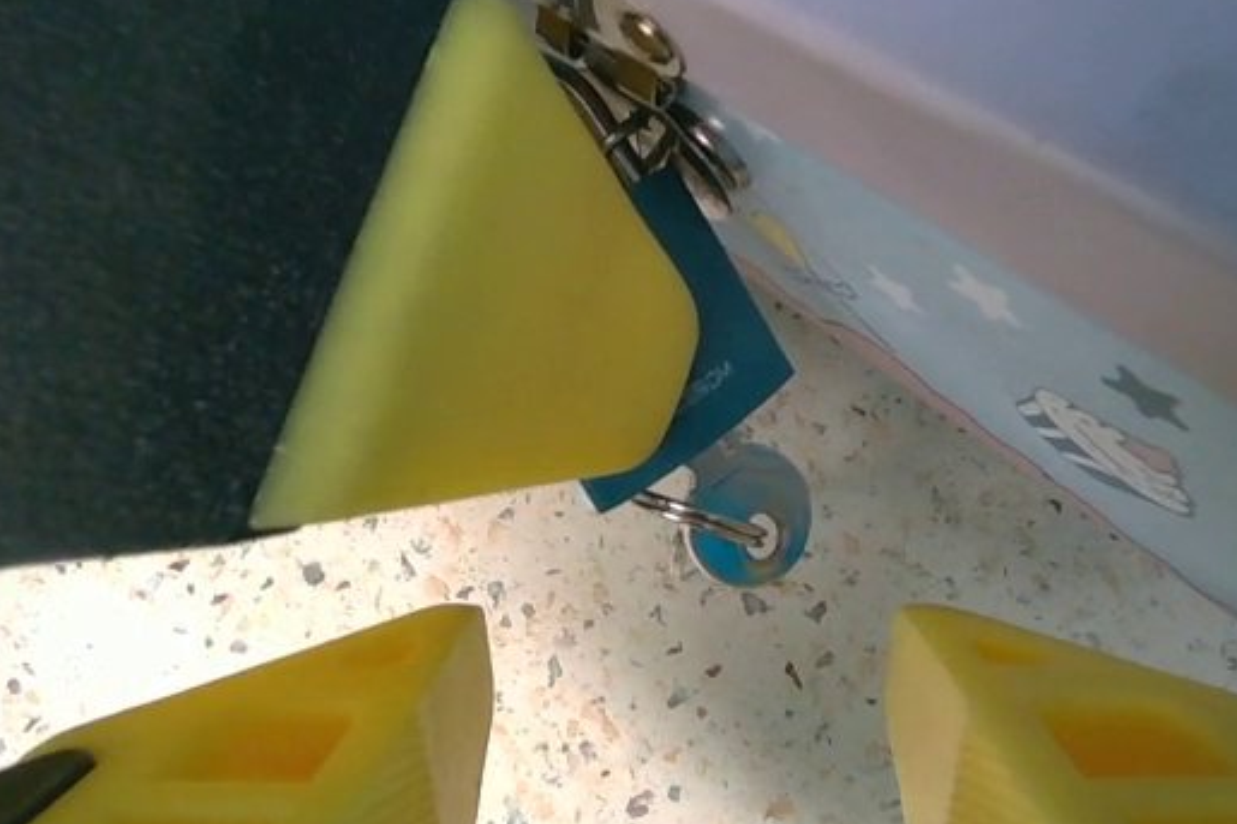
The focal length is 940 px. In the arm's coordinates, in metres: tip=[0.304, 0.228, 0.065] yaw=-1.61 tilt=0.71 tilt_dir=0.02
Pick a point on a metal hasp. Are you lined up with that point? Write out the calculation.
Metal hasp: at (613, 58)
Going straight down, the gripper lands at: (704, 612)
Gap right in the picture ≈ -0.005 m
Gap up in the picture ≈ 0.055 m
Picture right, in the arm's axes = (cos(yaw), sin(yaw)) = (cos(-1.61), sin(-1.61)) = (-0.039, -0.999)
Picture up, in the arm's axes = (-sin(yaw), cos(yaw)) = (0.999, -0.039)
Move = gap right * picture right + gap up * picture up = -0.005 * (-0.039, -0.999) + 0.055 * (0.999, -0.039) = (0.055, 0.003) m
New position = tip + move = (0.304, 0.228) + (0.055, 0.003) = (0.359, 0.231) m
Length of the move = sqrt(0.055^2 + 0.003^2) = 0.055 m
Lined up (within 0.02 m)? 0.055 >= 0.02, so no
